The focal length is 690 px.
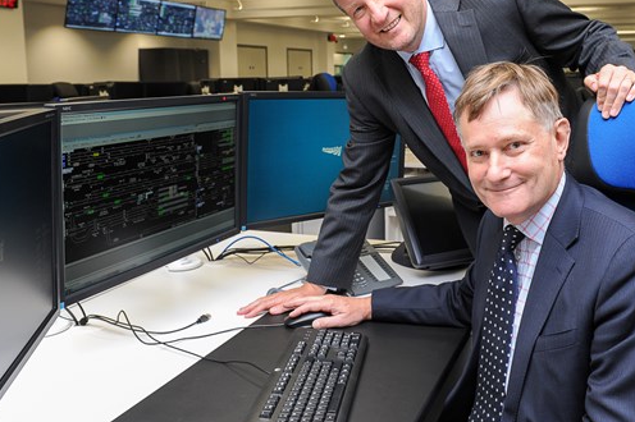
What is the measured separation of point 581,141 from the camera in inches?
47.3

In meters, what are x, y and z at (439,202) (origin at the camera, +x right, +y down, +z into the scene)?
(0.36, -0.02, 2.01)

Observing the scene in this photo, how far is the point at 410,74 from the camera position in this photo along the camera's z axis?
164cm

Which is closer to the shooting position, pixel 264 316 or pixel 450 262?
pixel 264 316

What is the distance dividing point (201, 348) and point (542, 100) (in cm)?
80

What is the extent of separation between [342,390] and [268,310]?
1.48ft

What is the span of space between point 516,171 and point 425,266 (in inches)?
33.9

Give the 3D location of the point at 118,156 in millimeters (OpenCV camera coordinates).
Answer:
(-395, -108, 1380)

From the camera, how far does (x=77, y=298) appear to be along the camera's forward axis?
128 cm

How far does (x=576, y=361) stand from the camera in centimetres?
102

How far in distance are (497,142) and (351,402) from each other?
47cm

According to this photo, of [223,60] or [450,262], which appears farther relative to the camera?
[223,60]

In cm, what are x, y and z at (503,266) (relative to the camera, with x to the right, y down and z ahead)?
(31, 9, 115)

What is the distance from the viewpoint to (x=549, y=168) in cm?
104

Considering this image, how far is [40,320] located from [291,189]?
977 millimetres

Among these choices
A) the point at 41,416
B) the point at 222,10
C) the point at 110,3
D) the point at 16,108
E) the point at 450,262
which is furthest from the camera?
the point at 222,10

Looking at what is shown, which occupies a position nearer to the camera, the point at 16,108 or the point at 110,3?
the point at 16,108

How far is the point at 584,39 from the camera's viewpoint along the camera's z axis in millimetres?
1536

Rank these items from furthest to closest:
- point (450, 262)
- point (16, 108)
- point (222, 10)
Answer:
1. point (222, 10)
2. point (450, 262)
3. point (16, 108)

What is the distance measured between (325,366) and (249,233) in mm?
1124

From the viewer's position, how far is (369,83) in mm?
1694

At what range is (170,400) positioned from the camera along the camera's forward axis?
3.75 feet

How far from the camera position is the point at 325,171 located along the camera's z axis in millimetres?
2023
